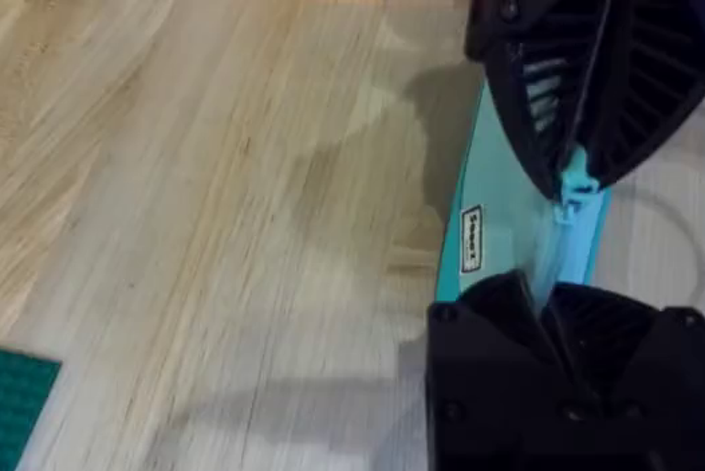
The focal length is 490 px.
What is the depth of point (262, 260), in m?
0.276
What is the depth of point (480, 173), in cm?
22.1
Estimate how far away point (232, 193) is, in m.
0.287
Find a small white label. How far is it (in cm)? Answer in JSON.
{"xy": [473, 242], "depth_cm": 21.9}
